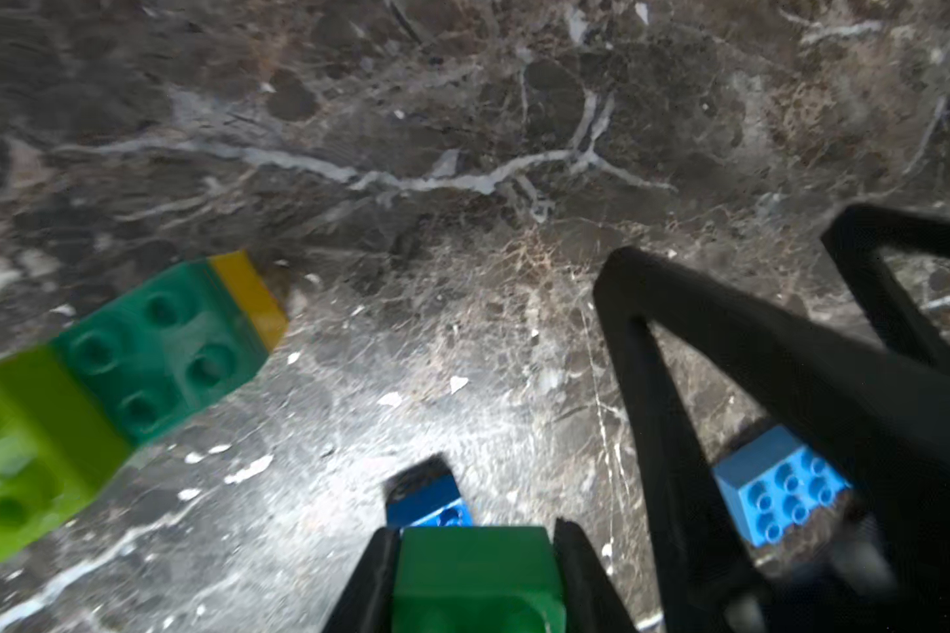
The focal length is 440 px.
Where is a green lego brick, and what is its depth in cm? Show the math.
Position in the image: (480, 601)
Edges: (392, 611), (565, 611)
Apparent span = 565 - 392 = 173 px
Physical span ≈ 2.8 cm
Depth = focal length · physical span / apparent span = 440 · 2.8 / 173 = 7.1 cm
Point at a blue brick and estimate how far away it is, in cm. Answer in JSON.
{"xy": [776, 478], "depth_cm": 20.6}
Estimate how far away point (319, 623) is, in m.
0.184
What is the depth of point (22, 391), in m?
0.086
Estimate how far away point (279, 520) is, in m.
0.175
